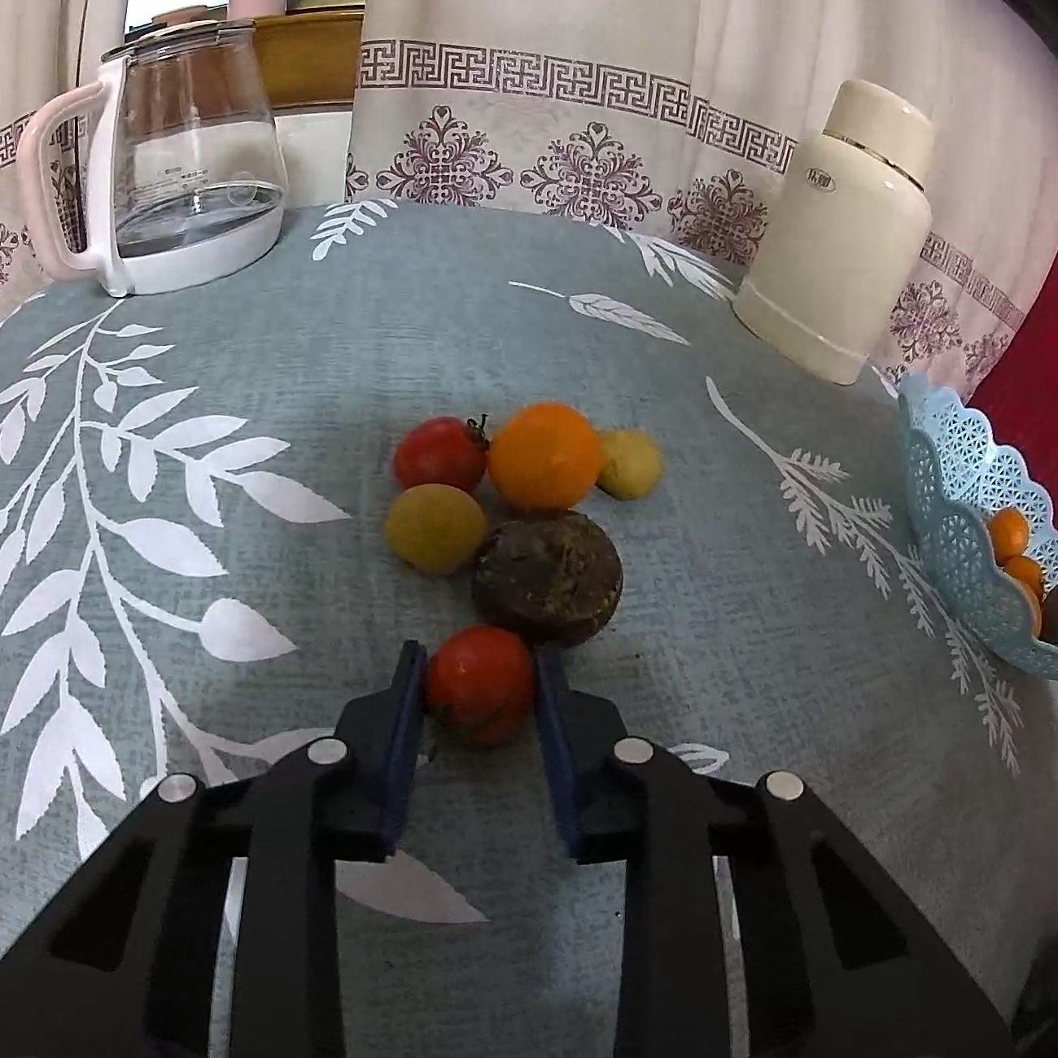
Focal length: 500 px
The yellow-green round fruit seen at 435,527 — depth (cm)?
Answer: I'd estimate 13.6 cm.
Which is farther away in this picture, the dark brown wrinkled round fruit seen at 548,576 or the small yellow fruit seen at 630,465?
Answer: The more distant is the small yellow fruit.
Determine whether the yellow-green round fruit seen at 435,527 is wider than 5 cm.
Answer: no
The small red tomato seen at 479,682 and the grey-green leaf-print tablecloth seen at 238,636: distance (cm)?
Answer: About 6.8 cm apart.
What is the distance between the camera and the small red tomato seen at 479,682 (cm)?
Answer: Depth: 10.5 cm.
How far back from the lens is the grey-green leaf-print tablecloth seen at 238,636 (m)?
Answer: Approximately 0.124 m.
